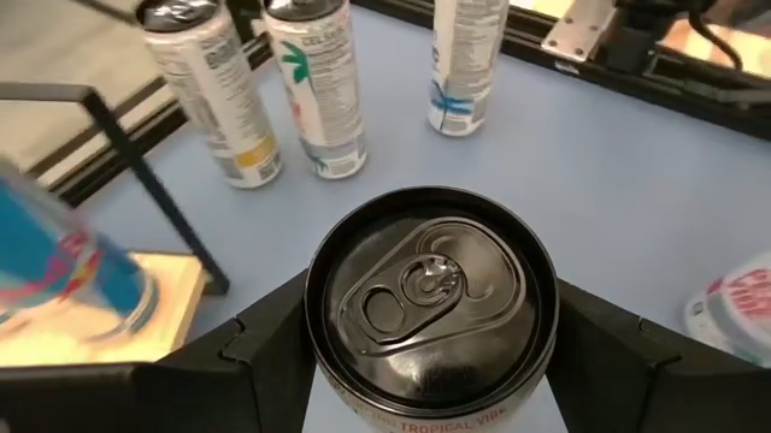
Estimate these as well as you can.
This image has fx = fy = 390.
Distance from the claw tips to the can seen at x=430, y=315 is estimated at 25 mm.
